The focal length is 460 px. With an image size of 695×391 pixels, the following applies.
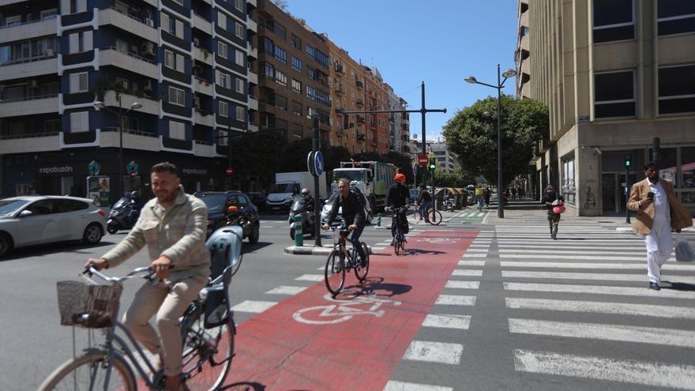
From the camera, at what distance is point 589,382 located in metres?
3.71

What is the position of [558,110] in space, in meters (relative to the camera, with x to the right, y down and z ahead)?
(12.92, -5.17, 28.22)

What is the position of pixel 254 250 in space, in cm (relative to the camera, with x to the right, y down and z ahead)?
(-253, 149, 1259)

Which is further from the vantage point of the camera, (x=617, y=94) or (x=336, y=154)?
(x=336, y=154)

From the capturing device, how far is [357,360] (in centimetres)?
429

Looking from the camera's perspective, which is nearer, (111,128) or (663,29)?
(663,29)

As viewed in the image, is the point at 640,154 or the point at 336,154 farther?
the point at 336,154

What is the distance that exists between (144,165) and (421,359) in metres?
35.0

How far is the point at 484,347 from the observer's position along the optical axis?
14.9 feet

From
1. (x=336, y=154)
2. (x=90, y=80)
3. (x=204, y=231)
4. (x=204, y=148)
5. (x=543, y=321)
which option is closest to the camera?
(x=204, y=231)

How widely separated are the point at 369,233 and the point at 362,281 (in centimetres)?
913

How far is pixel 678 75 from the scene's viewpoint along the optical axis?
2202cm

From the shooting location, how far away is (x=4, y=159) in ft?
119

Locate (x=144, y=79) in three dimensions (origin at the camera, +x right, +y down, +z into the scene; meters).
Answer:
(-15.59, -8.93, 35.50)

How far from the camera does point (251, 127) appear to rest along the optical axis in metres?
47.5

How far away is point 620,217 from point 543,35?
775 inches

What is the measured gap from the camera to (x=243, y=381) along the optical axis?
382 centimetres

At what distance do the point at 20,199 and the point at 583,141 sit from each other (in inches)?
927

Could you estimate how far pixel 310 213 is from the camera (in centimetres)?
1529

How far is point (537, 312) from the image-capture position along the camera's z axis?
5.74m

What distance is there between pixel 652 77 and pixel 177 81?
32902 millimetres

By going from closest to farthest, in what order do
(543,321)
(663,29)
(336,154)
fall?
(543,321), (663,29), (336,154)

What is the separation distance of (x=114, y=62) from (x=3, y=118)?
11697 millimetres
